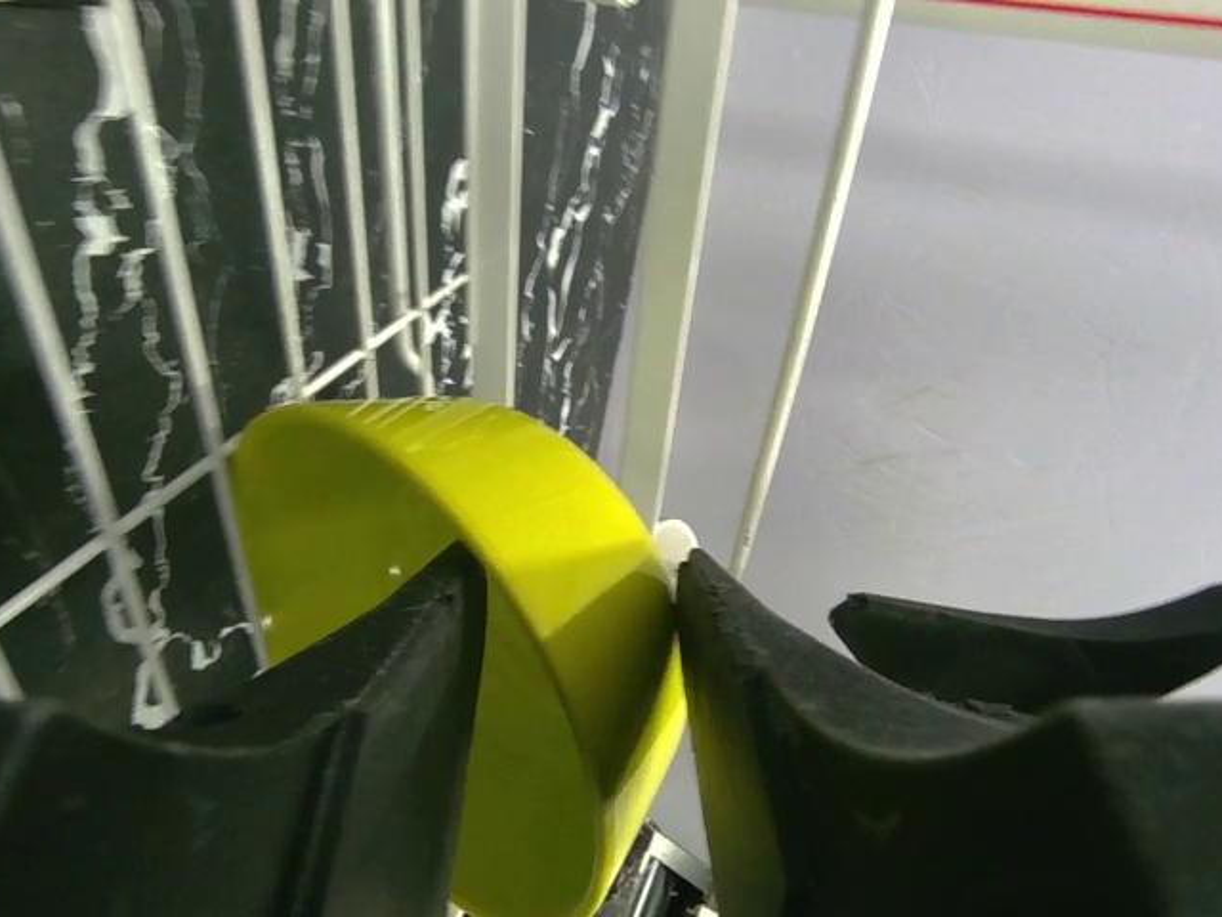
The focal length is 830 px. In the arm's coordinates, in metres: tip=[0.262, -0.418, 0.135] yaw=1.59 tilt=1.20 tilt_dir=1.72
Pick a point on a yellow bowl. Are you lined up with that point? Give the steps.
Yellow bowl: at (321, 467)
Where the gripper would land if it went straight down: (313, 484)
Error right in the picture ≈ 0.003 m
Error up in the picture ≈ 0.002 m
Picture right, in the arm's axes = (cos(yaw), sin(yaw)) = (cos(1.59), sin(1.59)) = (-0.019, 1.000)
Picture up, in the arm's axes = (-sin(yaw), cos(yaw)) = (-1.000, -0.019)
Move = error right · picture right + error up · picture up = 0.003 · (-0.019, 1.000) + 0.002 · (-1.000, -0.019) = (-0.002, 0.003) m
Goal = tip + move = (0.262, -0.418) + (-0.002, 0.003) = (0.260, -0.415) m
Distance to move = √((-0.002)² + 0.003²) = 0.004 m
Lined up (within 0.02 m)? 0.004 < 0.02, so yes
